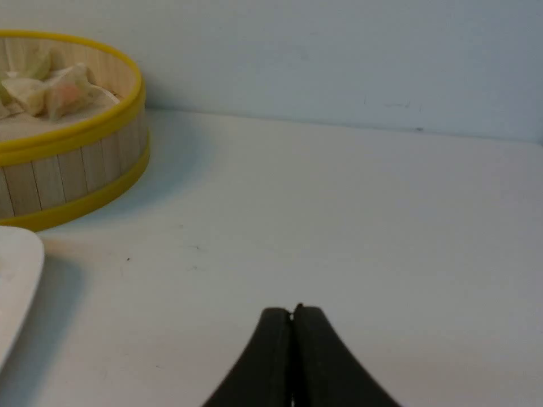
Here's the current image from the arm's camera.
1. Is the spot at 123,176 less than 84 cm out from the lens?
Yes
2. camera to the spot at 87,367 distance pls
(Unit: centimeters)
29.6
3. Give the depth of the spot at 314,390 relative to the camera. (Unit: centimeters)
8.0
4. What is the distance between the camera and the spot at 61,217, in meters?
0.400
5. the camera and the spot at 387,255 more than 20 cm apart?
Yes
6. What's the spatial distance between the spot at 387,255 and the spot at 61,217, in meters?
0.255
